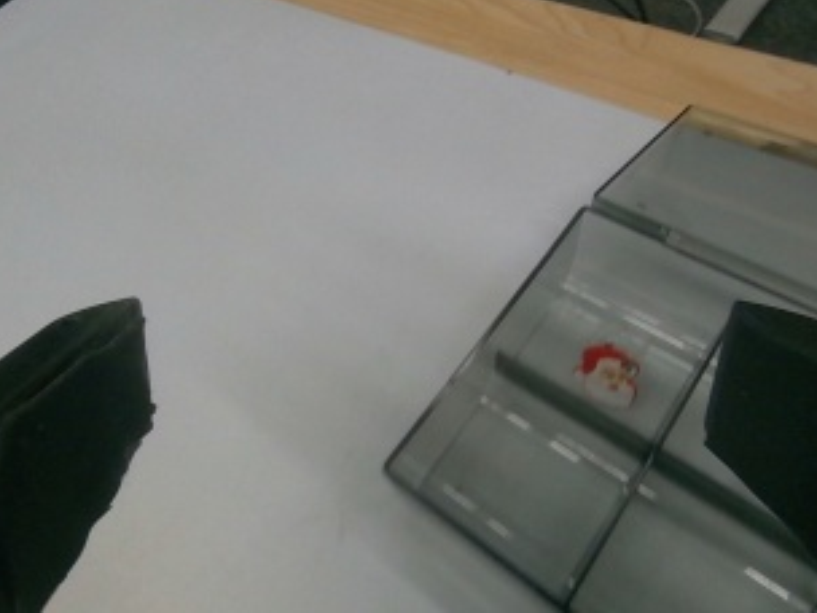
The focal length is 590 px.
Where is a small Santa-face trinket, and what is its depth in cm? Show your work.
Position in the image: (608, 369)
Opposite edges: (582, 361), (634, 388)
Apparent span = √((634 − 582)² + (388 − 361)²) = 59 px
True span ≈ 2.1 cm
Distance = focal length × true span ÷ apparent span = 590 × 2.1 ÷ 59 = 21.0 cm
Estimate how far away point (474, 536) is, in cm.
20.2
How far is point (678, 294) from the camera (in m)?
0.22
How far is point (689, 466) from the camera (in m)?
0.20
